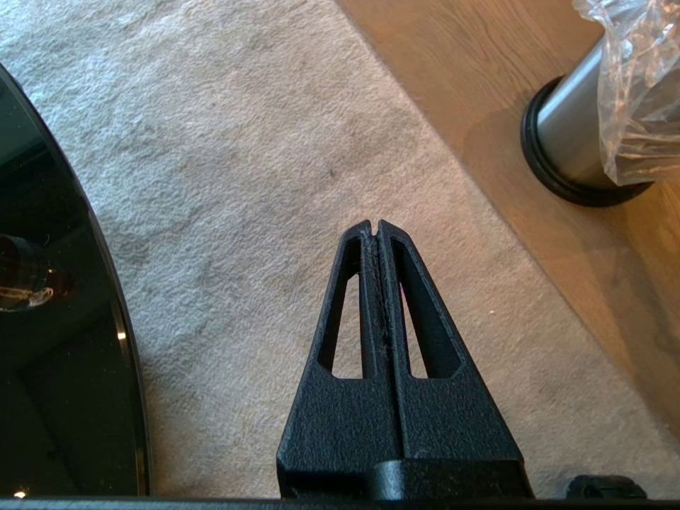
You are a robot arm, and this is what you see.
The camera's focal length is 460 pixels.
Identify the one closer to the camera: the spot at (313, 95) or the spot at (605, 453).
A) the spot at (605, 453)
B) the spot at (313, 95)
A
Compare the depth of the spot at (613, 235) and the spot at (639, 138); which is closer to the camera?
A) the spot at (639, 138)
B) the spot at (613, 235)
A
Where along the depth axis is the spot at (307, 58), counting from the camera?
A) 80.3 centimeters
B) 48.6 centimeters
A
